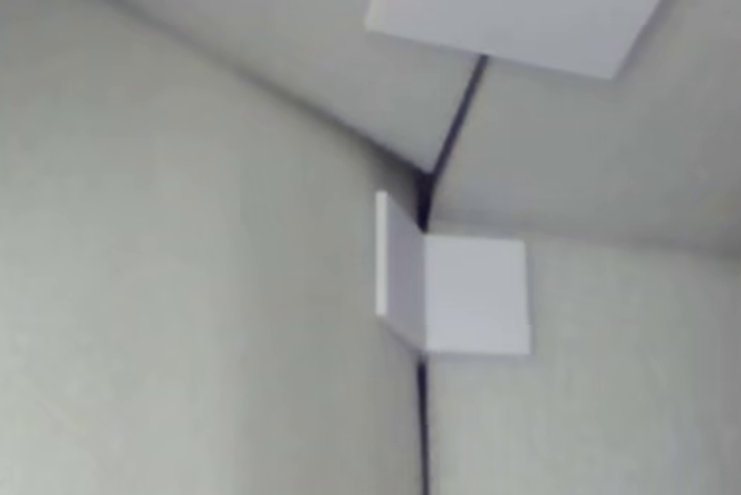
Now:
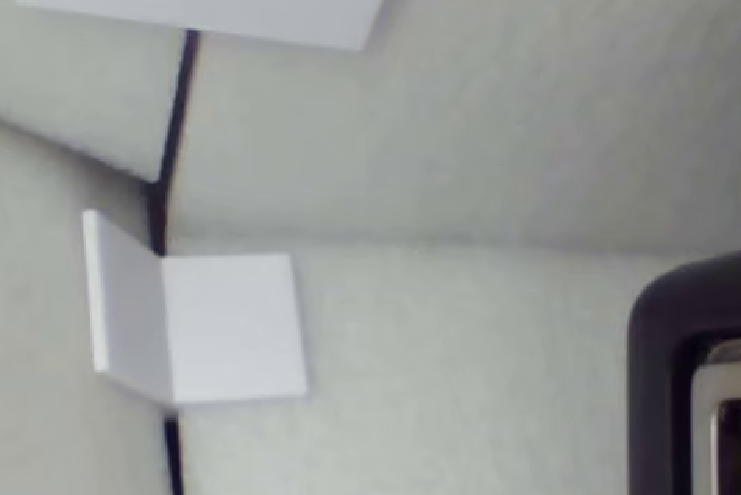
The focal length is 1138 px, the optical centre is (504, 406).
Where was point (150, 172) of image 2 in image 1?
[427, 165]
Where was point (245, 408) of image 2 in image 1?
[480, 361]
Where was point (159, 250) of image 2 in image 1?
[423, 227]
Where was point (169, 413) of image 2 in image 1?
[421, 358]
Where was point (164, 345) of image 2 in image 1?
[422, 304]
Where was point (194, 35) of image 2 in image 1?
[484, 59]
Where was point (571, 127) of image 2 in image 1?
out of view
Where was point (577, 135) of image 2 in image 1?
out of view
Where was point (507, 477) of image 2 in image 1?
[685, 443]
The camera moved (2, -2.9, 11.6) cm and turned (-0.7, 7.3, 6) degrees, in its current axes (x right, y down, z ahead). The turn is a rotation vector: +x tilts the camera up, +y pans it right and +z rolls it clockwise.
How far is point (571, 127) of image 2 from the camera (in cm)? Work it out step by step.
Match in image 1: out of view, so can't triangulate
Estimated depth ~ 54.6 cm
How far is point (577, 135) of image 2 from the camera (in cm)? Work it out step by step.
Match in image 1: out of view, so can't triangulate
Estimated depth ~ 55.2 cm
